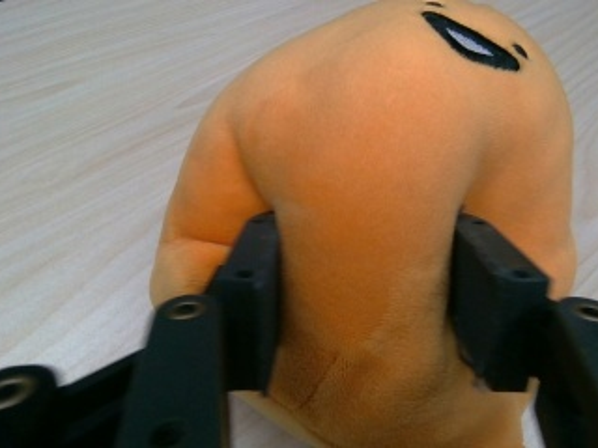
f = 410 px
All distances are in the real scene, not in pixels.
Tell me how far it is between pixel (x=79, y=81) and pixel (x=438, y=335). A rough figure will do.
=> 25 cm
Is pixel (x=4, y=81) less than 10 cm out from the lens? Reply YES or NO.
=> NO
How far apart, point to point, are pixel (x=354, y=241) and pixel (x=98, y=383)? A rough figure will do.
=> 5 cm
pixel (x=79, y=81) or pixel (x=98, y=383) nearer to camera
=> pixel (x=98, y=383)
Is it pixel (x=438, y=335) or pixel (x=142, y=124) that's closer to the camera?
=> pixel (x=438, y=335)
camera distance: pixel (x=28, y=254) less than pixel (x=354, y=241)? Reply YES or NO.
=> NO
